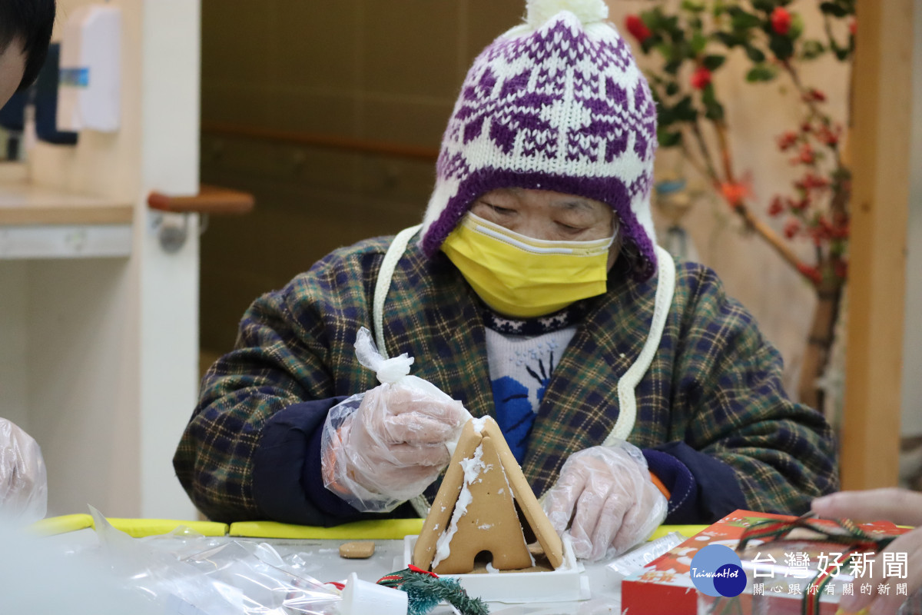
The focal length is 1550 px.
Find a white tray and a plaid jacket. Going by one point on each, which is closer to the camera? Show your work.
White tray: pixel (521, 582), depth: about 113.5 cm
Plaid jacket: pixel (451, 352), depth: about 149.7 cm
Depths: 113.5 < 149.7
Answer: white tray
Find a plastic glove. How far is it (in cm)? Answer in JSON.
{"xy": [389, 436], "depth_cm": 122.2}
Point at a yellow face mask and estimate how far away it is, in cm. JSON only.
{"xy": [526, 267], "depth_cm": 144.7}
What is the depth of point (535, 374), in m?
1.516
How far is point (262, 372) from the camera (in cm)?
146.1
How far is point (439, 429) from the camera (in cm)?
121.1
